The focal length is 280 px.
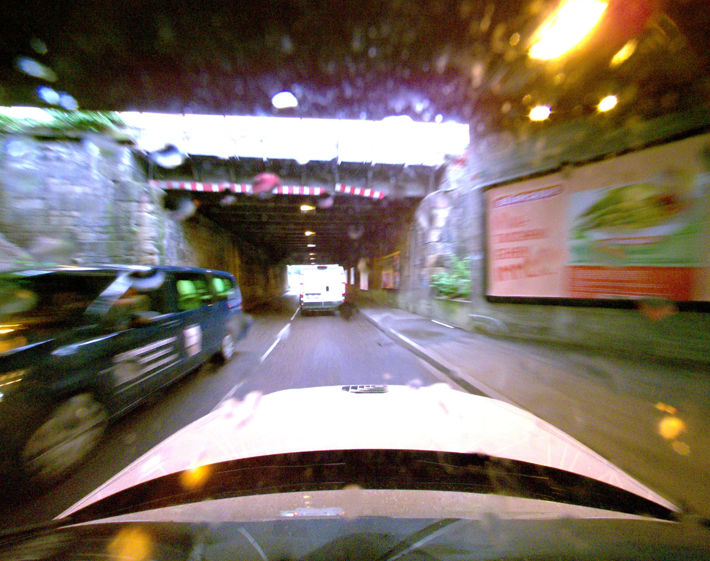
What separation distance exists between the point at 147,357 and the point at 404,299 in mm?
10469

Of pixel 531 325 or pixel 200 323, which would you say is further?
pixel 531 325

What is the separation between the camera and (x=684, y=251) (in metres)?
4.42

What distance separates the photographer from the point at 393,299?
14388mm

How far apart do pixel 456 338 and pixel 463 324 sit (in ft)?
3.33

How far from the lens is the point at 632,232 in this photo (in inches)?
191

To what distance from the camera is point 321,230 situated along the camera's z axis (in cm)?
1773

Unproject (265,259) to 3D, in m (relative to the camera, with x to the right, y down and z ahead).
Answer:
(-8.67, -2.04, 27.63)

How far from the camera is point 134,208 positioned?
28.1 ft

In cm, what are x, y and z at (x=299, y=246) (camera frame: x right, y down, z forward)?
(-464, -284, 2367)

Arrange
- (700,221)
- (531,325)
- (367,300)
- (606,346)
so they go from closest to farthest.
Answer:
1. (700,221)
2. (606,346)
3. (531,325)
4. (367,300)

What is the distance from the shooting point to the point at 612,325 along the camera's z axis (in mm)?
5114

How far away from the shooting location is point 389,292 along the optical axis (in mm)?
15305

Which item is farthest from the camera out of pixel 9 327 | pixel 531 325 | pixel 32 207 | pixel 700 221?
pixel 32 207

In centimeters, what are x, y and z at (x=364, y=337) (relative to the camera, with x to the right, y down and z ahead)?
(28, 154, 771)

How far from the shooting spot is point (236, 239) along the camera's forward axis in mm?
17561

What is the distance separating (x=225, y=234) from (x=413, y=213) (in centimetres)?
1002

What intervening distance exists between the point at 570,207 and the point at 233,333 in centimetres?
731

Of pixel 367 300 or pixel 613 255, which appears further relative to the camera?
pixel 367 300

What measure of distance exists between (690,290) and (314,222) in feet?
42.9

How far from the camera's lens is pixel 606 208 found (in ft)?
16.7

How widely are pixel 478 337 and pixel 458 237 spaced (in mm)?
4453

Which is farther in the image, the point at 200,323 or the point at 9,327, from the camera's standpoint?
the point at 200,323
